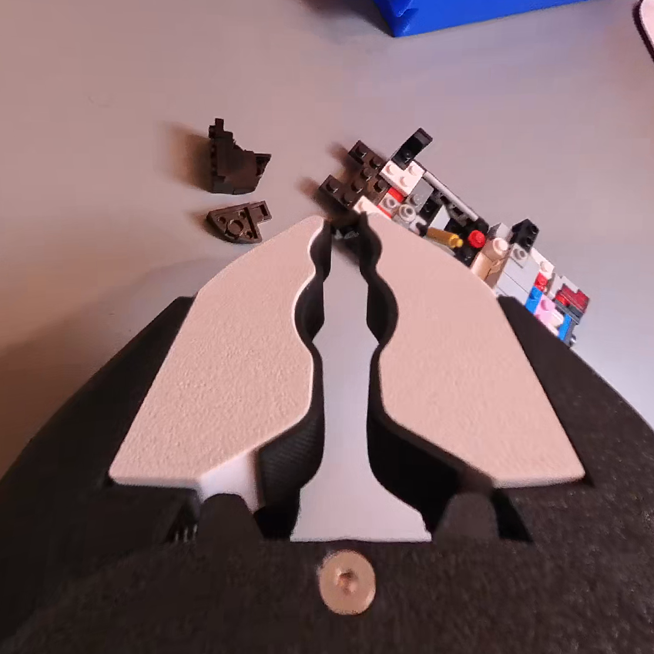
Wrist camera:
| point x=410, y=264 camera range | 10.3 centimetres |
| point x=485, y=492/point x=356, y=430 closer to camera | point x=485, y=492 |
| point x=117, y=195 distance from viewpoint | 17.0 centimetres |
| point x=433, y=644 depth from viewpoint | 5.1 centimetres |
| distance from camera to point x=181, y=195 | 17.7 centimetres |
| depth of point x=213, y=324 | 9.1 centimetres |
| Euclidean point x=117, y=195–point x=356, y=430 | 12.3 centimetres |
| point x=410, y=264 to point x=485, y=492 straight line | 5.2 centimetres |
